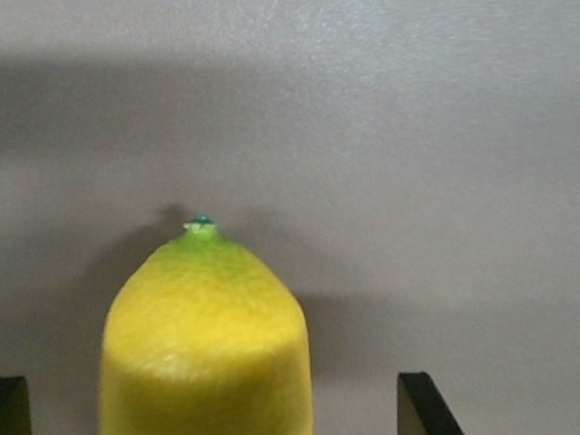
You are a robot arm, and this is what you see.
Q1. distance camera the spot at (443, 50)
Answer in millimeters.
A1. ~189 mm

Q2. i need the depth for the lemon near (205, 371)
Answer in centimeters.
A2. ~14.6 cm

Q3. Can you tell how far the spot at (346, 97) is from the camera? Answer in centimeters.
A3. ~18.9 cm

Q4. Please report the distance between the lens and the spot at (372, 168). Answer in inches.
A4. ~7.7 in

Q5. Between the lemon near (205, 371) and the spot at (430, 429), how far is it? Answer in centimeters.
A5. ~5.0 cm

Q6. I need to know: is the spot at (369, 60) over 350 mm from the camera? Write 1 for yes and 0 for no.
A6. 0

